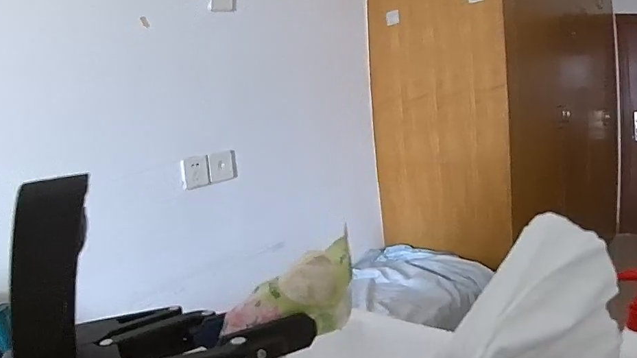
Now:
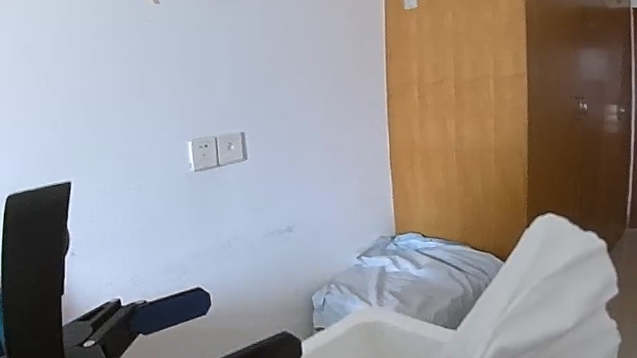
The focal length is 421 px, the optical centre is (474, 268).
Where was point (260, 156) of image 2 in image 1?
[250, 173]
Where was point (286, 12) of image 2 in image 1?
[271, 32]
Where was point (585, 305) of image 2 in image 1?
moved
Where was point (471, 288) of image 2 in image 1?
[459, 296]
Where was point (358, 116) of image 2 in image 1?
[344, 132]
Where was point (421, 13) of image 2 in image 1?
[402, 29]
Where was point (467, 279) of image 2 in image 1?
[455, 288]
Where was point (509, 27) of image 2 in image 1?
[488, 39]
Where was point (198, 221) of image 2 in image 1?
[192, 238]
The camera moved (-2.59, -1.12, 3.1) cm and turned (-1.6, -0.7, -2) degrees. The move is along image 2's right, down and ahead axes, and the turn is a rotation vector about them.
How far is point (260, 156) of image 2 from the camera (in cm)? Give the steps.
Same point in image 1: (250, 173)
Lens distortion: too large to triangulate
Estimated depth ~ 111.1 cm
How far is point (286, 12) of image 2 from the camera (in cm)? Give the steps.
Same point in image 1: (271, 32)
Lens distortion: too large to triangulate
Estimated depth ~ 104.1 cm
